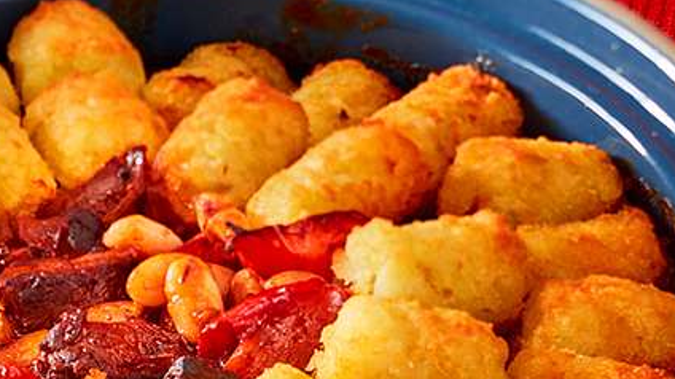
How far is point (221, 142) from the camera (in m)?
0.58
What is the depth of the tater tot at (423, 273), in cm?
55.0
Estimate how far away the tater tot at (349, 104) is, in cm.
60.8
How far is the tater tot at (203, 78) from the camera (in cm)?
62.0
